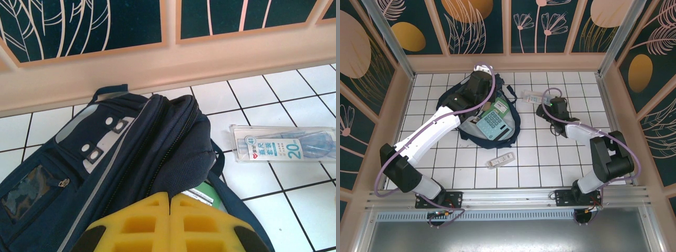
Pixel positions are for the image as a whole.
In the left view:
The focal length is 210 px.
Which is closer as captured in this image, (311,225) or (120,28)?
(311,225)

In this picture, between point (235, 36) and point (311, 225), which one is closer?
point (311, 225)

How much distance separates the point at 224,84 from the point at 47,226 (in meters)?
0.476

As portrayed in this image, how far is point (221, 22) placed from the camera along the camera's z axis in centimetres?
45.4

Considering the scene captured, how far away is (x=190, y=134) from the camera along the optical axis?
126 mm

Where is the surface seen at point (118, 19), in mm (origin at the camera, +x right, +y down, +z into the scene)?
(-96, -212, 406)

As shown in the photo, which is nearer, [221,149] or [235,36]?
[221,149]

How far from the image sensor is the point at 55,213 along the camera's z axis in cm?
31.1

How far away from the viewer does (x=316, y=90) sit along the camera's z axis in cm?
52.0

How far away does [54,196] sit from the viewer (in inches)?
12.73

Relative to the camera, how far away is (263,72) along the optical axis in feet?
1.839

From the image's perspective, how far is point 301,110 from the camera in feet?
1.594

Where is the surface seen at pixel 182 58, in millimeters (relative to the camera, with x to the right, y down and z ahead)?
(38, -170, 510)

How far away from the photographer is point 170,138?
125 millimetres

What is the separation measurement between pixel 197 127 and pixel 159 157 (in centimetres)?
3.1

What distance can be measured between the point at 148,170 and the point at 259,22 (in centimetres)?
49.3

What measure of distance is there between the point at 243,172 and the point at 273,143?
0.098 metres
